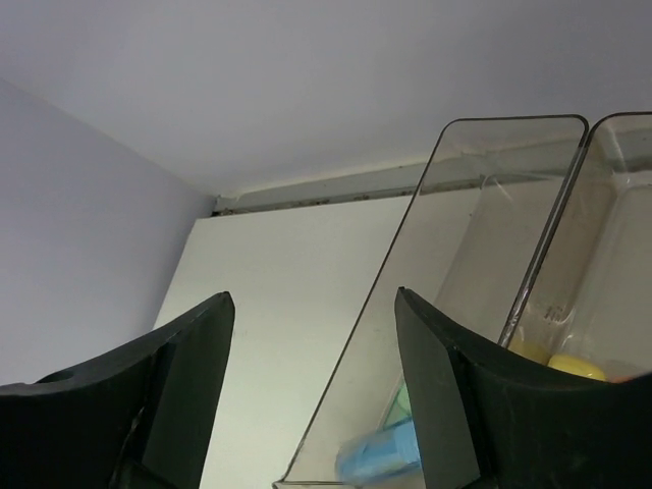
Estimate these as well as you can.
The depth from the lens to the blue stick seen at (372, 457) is 0.219 m.
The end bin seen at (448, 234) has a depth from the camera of 0.253 m.
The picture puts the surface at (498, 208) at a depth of 0.252 m.
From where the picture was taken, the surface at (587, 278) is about 0.197 m away.
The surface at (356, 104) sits 0.291 m from the camera.
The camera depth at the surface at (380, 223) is 0.322 m.
